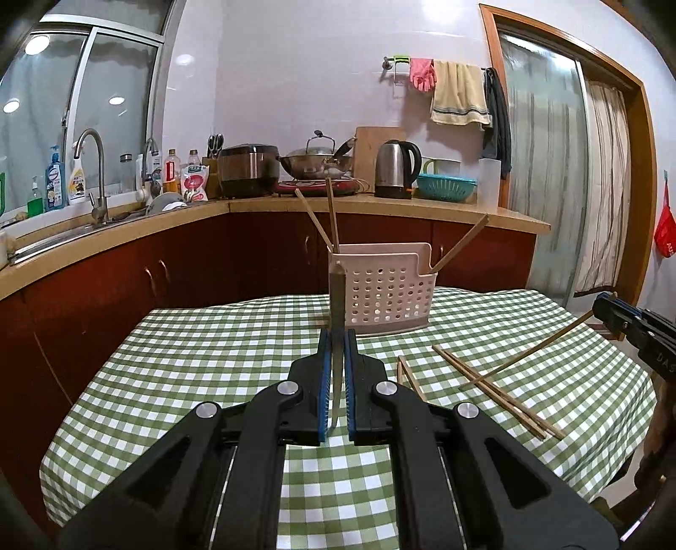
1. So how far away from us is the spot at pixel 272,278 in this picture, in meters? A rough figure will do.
0.94 meters or so.
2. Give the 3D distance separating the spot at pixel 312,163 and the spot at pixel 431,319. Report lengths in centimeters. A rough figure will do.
~74 centimeters
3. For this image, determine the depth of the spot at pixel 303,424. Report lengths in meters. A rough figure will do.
Its depth is about 0.06 meters.
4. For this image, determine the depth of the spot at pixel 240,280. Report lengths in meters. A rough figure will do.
0.99 meters from the camera.
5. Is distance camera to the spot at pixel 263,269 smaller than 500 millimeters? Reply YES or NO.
NO
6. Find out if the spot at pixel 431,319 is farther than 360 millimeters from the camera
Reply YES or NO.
YES
